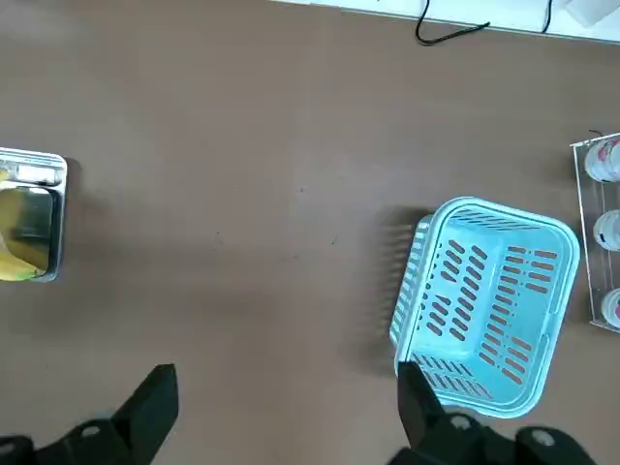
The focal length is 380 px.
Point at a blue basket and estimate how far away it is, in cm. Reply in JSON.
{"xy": [491, 266], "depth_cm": 63.6}
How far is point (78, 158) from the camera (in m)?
0.612
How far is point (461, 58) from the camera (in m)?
0.627
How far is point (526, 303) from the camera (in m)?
0.550
